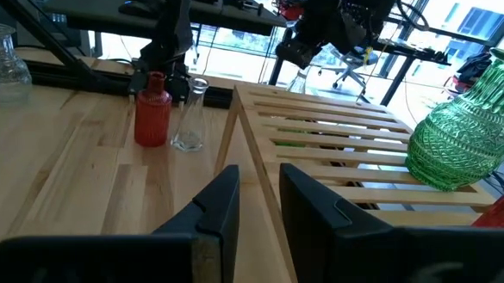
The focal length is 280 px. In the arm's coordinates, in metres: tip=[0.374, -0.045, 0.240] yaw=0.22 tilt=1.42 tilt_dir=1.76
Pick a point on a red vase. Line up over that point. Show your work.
Red vase: at (154, 99)
Going straight down, the gripper lands: below the picture
Offset right in the picture ≈ -0.113 m
Offset up in the picture ≈ 0.339 m
Picture right, in the arm's axes = (cos(yaw), sin(yaw)) = (cos(0.22), sin(0.22)) = (0.976, 0.218)
Picture up, in the arm's axes = (-sin(yaw), cos(yaw)) = (-0.218, 0.976)
Move = offset right × picture right + offset up × picture up = -0.113 × (0.976, 0.218) + 0.339 × (-0.218, 0.976) = (-0.184, 0.306) m
Target = tip + move = (0.374, -0.045) + (-0.184, 0.306) = (0.190, 0.261) m
Length of the move = √((-0.184)² + 0.306²) = 0.357 m
Lined up before moving (within 0.02 m)? 0.357 ≥ 0.02, so no
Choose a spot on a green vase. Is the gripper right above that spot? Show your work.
Green vase: at (457, 139)
Going straight down, the gripper lands: below the picture
Offset right in the picture ≈ 0.201 m
Offset up in the picture ≈ 0.128 m
Picture right, in the arm's axes = (cos(yaw), sin(yaw)) = (cos(0.22), sin(0.22)) = (0.976, 0.218)
Picture up, in the arm's axes = (-sin(yaw), cos(yaw)) = (-0.218, 0.976)
Move = offset right × picture right + offset up × picture up = 0.201 × (0.976, 0.218) + 0.128 × (-0.218, 0.976) = (0.168, 0.169) m
Target = tip + move = (0.374, -0.045) + (0.168, 0.169) = (0.542, 0.124) m
Length of the move = √(0.168² + 0.169²) = 0.238 m
Lined up (within 0.02 m)? 0.238 ≥ 0.02, so no
